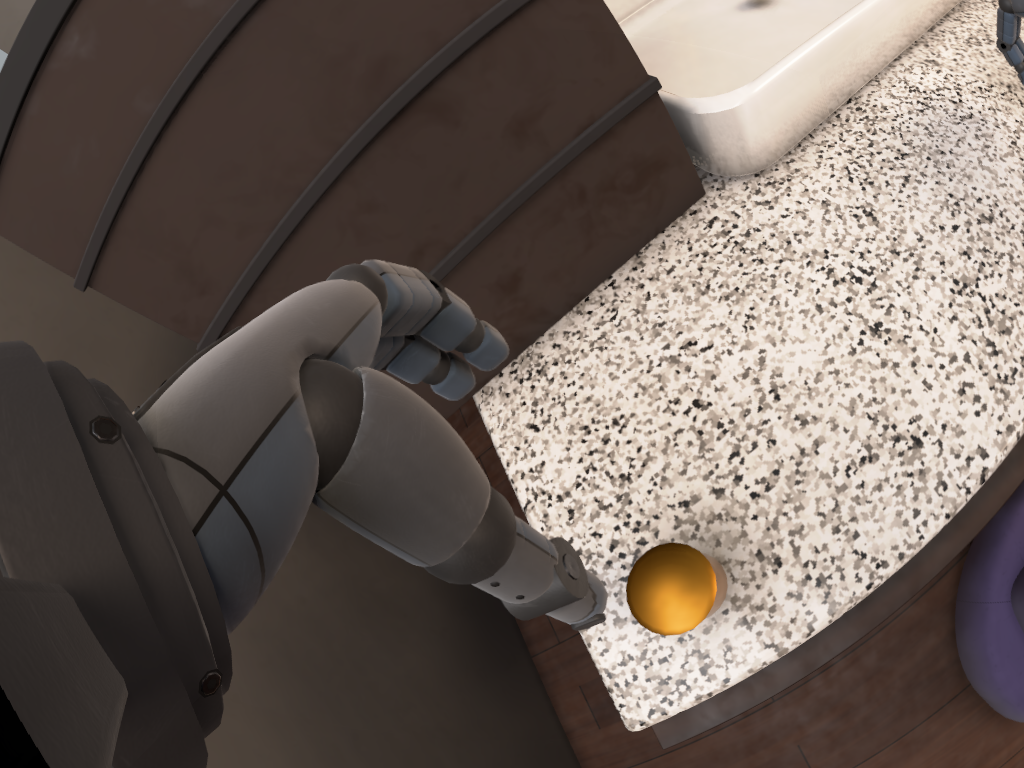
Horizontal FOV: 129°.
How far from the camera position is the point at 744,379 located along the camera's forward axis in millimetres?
309

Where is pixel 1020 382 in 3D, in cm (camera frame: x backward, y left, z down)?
(-16.8, -34.8, -0.1)

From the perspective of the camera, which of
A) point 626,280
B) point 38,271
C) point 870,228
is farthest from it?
point 38,271

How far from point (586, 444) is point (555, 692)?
1082 mm

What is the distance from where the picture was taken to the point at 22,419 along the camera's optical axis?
2.4cm

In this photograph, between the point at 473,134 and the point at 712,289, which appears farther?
the point at 712,289

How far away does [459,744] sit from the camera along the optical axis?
0.752 m

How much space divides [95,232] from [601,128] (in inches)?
14.89

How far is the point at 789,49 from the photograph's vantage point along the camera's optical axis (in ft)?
1.202

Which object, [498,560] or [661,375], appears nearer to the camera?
[498,560]

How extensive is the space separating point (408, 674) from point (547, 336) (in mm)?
805

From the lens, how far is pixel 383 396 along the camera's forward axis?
7.3 cm

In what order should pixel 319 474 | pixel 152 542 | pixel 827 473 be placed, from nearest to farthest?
pixel 152 542 → pixel 319 474 → pixel 827 473

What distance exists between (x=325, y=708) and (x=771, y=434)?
0.816m

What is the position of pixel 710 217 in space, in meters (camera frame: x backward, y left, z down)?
(-0.378, -0.186, -0.156)

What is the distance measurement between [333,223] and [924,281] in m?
0.443

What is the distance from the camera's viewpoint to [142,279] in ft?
0.814

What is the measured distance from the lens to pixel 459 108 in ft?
0.867

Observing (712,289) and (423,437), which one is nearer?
(423,437)

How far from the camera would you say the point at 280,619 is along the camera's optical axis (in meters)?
0.684

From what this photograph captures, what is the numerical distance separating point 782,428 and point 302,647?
83.4cm

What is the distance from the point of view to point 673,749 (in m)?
0.825

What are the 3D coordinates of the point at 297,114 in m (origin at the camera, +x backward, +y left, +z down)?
(-0.226, 0.134, -0.168)
